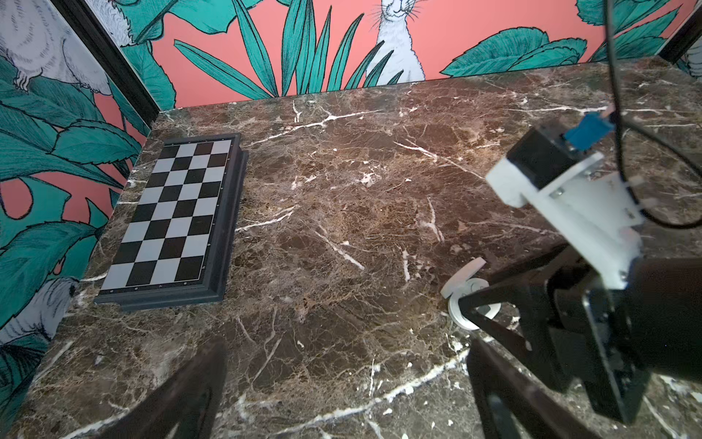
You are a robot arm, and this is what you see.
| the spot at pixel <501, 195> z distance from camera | 17 cm |
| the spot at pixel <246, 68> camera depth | 51 cm |
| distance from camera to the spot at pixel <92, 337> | 28 cm |
